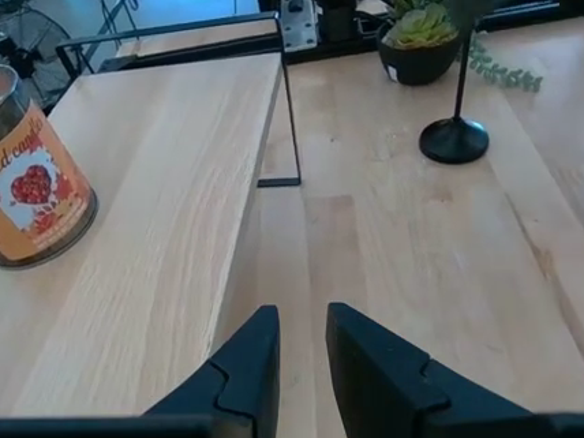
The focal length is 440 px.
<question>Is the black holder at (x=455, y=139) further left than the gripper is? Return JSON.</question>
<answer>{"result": false}</answer>
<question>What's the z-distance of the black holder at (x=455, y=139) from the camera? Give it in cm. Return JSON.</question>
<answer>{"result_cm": 46}</answer>
